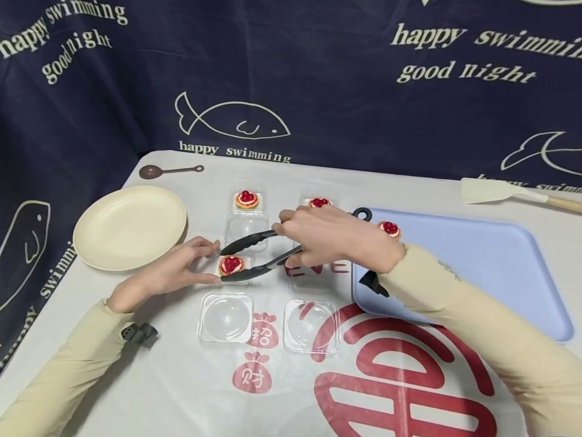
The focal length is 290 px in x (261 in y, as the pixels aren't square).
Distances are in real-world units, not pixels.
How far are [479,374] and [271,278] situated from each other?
0.312 m

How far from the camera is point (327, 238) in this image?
1.039 feet

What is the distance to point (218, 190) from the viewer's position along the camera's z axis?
1.886ft

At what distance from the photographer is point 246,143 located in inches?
23.59

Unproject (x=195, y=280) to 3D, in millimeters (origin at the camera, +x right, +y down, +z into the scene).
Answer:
(-140, 100, 404)

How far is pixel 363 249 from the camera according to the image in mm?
298

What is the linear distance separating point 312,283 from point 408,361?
6.69 inches

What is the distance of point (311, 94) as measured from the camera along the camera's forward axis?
1.523 ft

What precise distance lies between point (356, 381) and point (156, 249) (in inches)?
14.86

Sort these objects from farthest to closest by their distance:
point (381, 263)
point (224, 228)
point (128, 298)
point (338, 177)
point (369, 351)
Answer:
point (338, 177) > point (224, 228) > point (369, 351) > point (128, 298) > point (381, 263)

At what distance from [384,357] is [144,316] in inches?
13.79

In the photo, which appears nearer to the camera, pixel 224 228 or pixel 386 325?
pixel 386 325

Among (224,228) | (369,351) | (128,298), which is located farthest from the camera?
(224,228)

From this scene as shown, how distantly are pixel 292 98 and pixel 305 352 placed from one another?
436 millimetres

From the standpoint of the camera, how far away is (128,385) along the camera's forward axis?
35.7cm

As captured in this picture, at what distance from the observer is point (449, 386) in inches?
15.61

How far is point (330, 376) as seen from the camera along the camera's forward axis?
0.388 metres

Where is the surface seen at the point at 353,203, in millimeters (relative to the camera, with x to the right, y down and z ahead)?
(119, -33, 571)

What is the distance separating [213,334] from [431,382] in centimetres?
29.9

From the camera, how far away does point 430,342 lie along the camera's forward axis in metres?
0.424

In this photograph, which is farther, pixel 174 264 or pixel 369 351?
pixel 369 351

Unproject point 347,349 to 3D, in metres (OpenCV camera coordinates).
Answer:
(0.078, 0.203, 0.411)

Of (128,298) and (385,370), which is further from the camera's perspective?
(385,370)
